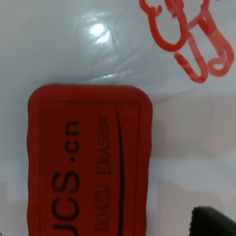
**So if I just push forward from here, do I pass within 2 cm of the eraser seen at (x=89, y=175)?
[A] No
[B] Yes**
B

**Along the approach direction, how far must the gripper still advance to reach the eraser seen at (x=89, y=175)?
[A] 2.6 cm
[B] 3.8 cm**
B

